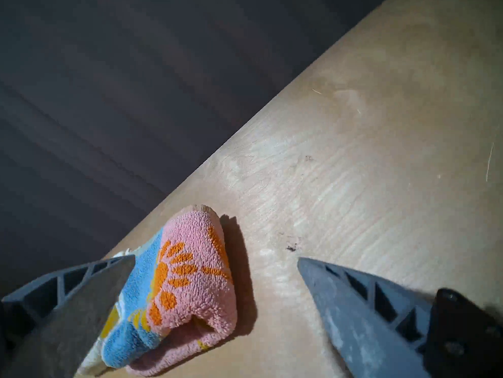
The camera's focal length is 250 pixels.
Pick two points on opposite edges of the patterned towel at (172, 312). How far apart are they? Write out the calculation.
Physical span ≈ 20.3 cm
Edge pixels: (144, 375), (217, 215)
Span in pixels = √((217 - 144)² + (375 - 215)²) = 176 px
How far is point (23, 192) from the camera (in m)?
1.168
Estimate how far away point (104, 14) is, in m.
0.726
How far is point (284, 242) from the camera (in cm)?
23.9
